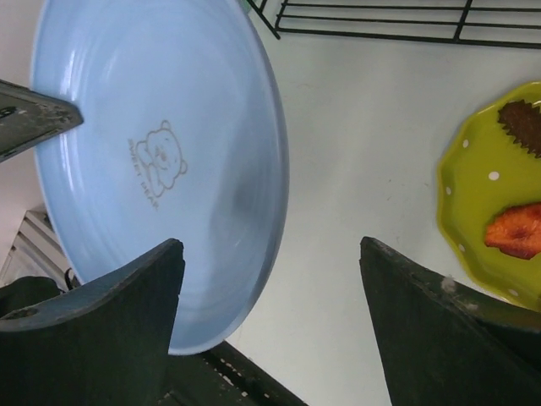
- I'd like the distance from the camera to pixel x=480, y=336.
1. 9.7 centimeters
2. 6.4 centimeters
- 2. 6.4 centimeters
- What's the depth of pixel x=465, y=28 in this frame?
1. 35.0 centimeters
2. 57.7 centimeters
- 1. 35.0 centimeters
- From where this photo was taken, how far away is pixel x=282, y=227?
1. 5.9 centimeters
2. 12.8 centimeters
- 2. 12.8 centimeters
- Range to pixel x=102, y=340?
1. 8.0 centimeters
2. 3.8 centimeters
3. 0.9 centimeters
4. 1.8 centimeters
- 1. 8.0 centimeters
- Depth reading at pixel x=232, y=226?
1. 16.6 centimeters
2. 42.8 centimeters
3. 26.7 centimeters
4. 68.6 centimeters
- 1. 16.6 centimeters
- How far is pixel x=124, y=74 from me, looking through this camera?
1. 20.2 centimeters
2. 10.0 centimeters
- 1. 20.2 centimeters
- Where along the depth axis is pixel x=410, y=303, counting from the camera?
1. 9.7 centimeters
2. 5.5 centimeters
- 1. 9.7 centimeters
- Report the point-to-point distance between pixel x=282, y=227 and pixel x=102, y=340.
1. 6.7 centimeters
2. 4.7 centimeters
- 1. 6.7 centimeters
